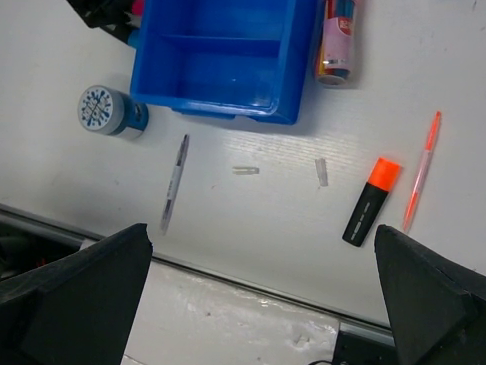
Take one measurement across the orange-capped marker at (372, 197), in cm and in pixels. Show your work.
Real size ≈ 10.5 cm
Endpoints: (350, 243), (391, 161)
Apparent size = √((391 − 350)² + (243 − 161)²) = 92 px
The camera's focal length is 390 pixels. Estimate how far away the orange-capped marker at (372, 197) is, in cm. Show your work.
Depth = focal length × real size / apparent size = 390 × 10.5 / 92 = 44.5 cm
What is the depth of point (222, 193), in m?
0.526
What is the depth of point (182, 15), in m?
0.530
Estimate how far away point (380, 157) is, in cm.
44.7
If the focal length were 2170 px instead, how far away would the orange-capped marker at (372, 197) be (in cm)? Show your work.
Depth = focal length × real size / apparent size = 2170 × 10.5 / 92 = 247.7 cm
